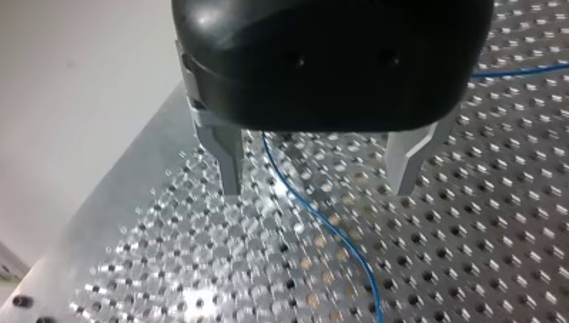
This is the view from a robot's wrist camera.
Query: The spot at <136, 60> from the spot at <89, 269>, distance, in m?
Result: Roughly 1.05 m
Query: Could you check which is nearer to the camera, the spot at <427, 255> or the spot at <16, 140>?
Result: The spot at <427, 255>
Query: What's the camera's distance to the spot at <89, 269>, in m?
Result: Roughly 0.36 m
